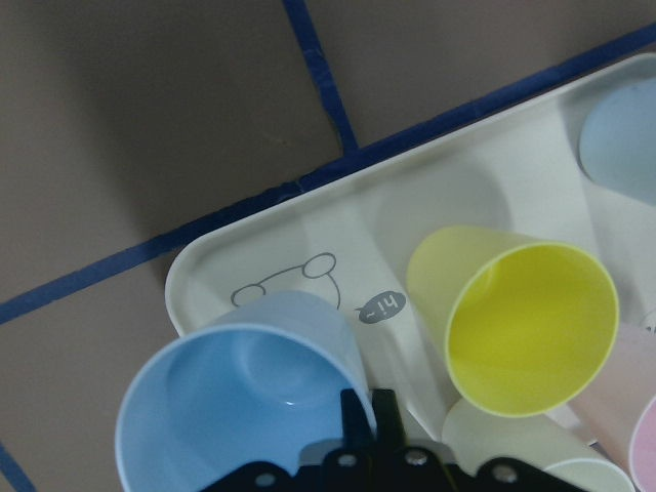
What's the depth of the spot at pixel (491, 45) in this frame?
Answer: approx. 24.5 centimeters
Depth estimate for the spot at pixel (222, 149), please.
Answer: approx. 23.6 centimeters
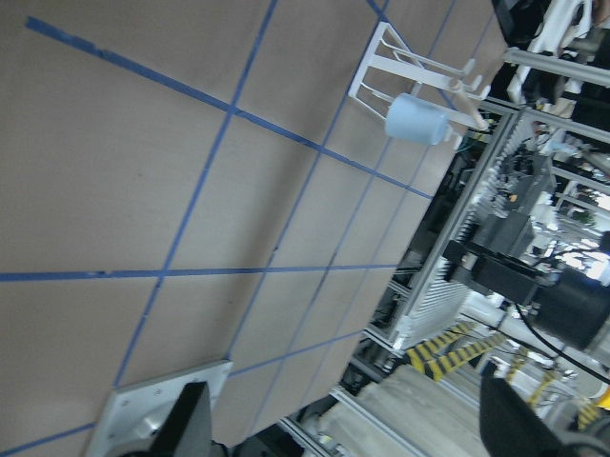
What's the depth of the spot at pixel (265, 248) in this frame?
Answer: approx. 82.1 centimeters
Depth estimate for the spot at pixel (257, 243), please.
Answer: approx. 78.9 centimeters
